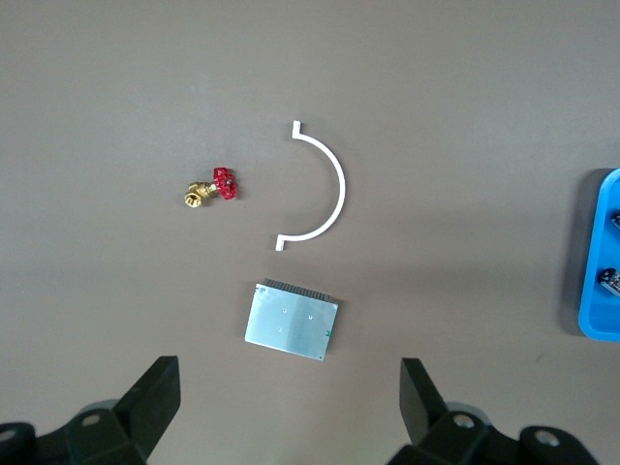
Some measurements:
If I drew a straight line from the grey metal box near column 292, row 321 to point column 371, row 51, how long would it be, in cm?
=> 42.2 centimetres
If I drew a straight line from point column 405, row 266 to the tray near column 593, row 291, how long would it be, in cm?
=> 29.3 centimetres
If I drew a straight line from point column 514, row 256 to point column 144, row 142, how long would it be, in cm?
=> 61.0 centimetres
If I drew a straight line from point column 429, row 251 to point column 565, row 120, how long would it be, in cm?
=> 27.4 centimetres
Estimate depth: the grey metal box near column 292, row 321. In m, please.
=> 0.587 metres
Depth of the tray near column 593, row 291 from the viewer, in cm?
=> 58.0 centimetres
